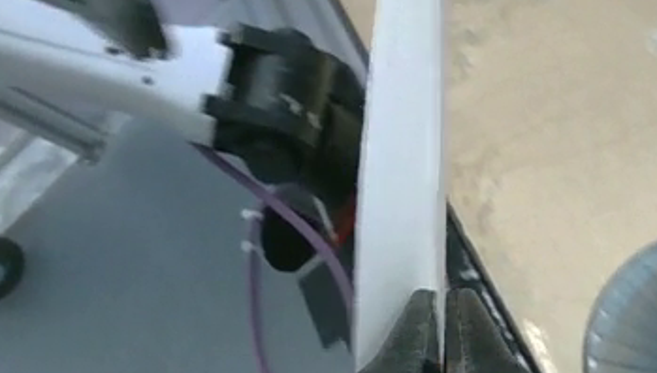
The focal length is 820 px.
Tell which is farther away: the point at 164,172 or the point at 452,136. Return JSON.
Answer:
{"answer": "point at 164,172"}
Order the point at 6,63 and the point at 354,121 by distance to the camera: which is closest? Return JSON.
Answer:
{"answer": "point at 6,63"}
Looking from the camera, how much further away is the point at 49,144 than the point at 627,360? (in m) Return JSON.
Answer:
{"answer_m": 0.639}
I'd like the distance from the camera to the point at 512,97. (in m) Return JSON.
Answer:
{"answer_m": 0.575}
